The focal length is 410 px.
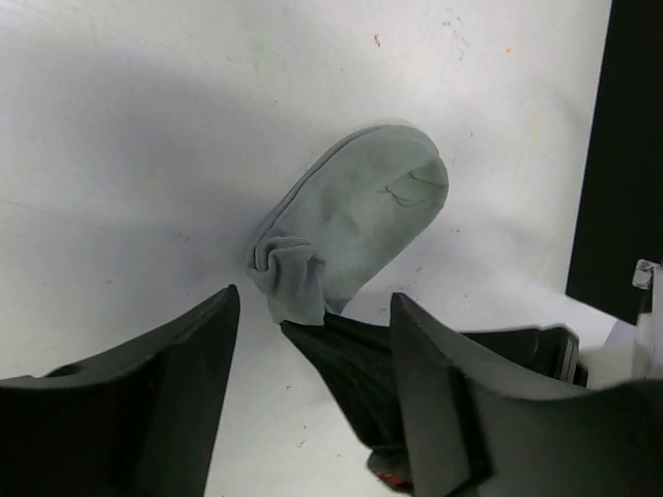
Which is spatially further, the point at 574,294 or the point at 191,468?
the point at 574,294

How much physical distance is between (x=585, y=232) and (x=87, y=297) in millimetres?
421

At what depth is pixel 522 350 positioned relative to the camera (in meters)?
0.16

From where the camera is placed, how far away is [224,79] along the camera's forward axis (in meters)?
0.16

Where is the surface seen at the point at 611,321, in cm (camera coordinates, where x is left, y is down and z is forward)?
(-41.5, 10.4, 59.1)

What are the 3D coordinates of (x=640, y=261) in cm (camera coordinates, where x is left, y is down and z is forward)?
(-28.0, 0.9, 36.0)

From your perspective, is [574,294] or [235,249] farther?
[574,294]

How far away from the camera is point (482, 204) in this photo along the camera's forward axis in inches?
11.71

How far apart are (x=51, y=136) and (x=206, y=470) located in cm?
12.1

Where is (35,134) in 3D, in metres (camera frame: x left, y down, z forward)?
(0.100, -0.040, 0.136)

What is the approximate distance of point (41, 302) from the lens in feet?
0.51

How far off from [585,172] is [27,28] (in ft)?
1.34

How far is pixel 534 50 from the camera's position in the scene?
0.27 meters

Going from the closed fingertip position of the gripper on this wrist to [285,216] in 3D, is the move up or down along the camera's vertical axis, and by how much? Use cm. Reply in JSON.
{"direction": "up", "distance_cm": 3.4}

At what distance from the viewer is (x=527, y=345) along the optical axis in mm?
158

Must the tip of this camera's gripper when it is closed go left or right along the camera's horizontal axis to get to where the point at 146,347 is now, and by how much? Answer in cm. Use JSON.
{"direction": "left", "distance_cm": 3.5}

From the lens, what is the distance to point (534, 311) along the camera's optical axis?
0.42 metres

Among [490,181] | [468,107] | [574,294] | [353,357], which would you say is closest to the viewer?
[353,357]

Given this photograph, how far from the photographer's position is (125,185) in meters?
0.16

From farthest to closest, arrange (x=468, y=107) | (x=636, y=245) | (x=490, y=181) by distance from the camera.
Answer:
(x=636, y=245), (x=490, y=181), (x=468, y=107)

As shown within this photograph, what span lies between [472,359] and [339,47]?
6.19 inches

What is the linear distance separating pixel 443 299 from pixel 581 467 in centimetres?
27.8

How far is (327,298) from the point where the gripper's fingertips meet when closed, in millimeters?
82

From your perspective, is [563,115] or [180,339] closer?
[180,339]

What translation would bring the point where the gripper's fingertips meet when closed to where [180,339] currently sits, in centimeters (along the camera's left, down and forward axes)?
(2.9, 0.3, -5.4)

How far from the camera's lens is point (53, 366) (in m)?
0.17

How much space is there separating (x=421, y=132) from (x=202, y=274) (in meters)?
0.14
